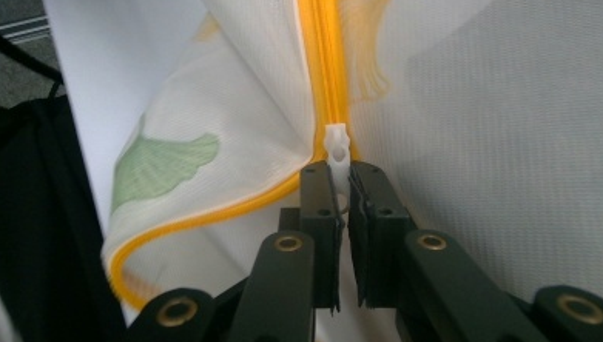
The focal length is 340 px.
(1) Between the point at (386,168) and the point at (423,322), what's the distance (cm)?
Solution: approximately 6.1 cm
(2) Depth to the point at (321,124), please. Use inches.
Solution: approximately 5.0 in
